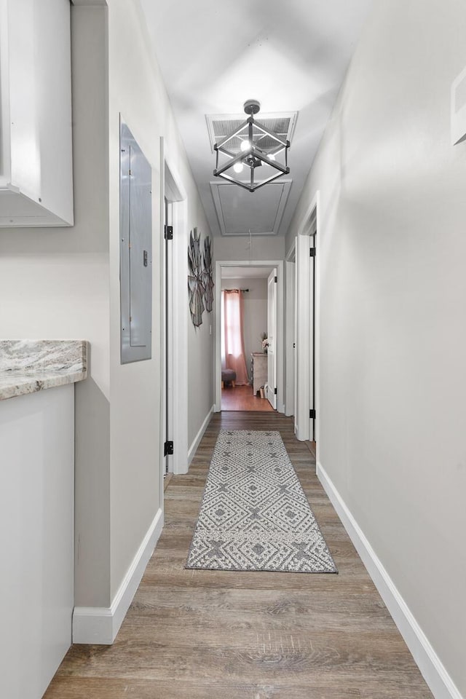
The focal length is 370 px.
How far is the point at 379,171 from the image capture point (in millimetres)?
1548

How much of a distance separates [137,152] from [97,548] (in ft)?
4.87

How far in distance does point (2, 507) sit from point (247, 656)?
898mm

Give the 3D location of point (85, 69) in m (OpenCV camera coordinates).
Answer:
(-0.48, -0.90, 1.21)

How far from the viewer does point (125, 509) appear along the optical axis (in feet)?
4.58

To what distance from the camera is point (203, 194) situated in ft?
11.9

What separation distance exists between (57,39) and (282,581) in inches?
81.4

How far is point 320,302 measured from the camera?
9.05 ft

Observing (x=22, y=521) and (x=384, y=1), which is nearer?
(x=22, y=521)

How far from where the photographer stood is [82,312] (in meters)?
1.21

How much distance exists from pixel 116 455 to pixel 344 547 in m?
1.21

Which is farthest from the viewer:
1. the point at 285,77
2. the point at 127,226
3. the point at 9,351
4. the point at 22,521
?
the point at 285,77

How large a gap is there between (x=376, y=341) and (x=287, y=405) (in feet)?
11.0

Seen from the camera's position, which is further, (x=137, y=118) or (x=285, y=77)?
(x=285, y=77)

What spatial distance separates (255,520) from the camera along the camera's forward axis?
6.74ft

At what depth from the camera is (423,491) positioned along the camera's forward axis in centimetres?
116

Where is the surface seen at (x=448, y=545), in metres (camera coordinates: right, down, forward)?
(0.58, 0.53, 1.01)

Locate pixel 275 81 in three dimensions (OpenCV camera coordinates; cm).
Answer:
(24, -151, 210)

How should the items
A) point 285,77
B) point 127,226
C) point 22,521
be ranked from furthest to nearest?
point 285,77
point 127,226
point 22,521

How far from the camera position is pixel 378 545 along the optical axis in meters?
1.52

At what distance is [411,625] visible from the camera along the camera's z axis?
1196mm

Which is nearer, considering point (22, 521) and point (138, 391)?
point (22, 521)

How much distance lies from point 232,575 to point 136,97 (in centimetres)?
204
